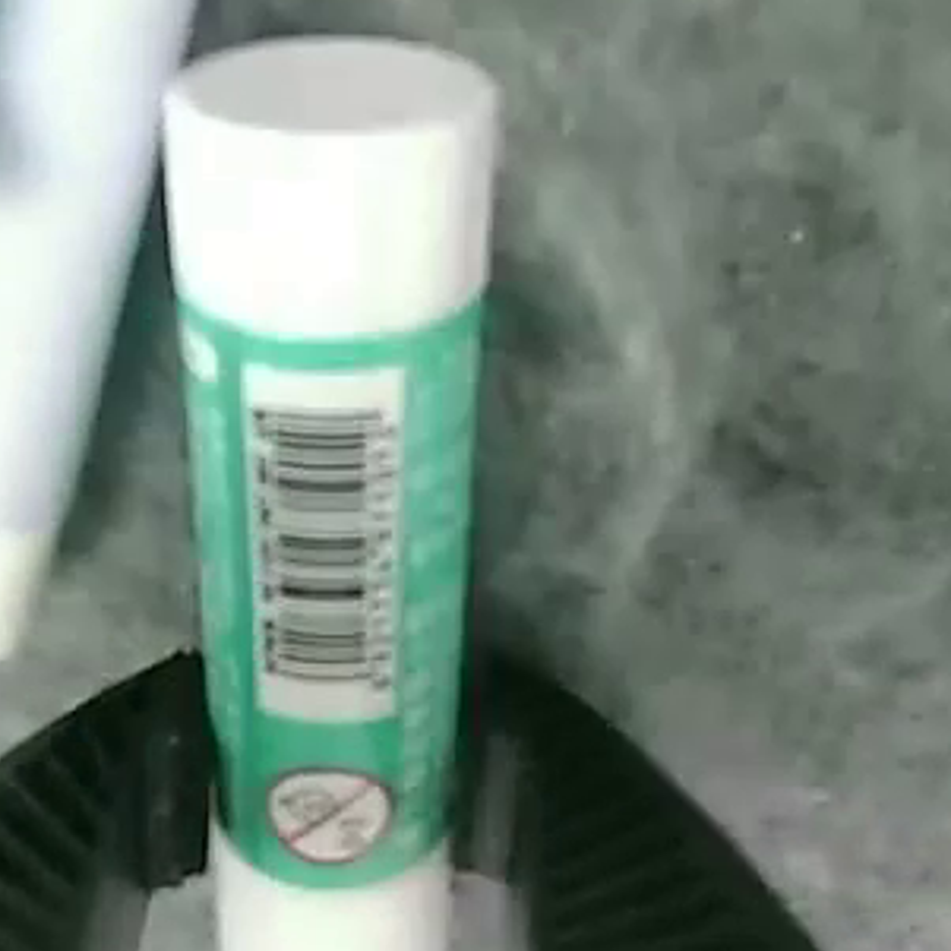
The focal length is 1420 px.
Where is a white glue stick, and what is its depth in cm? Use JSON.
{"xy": [327, 165], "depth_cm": 8.0}
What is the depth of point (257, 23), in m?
0.092
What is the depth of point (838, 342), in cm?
10.2
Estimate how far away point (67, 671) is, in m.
0.122
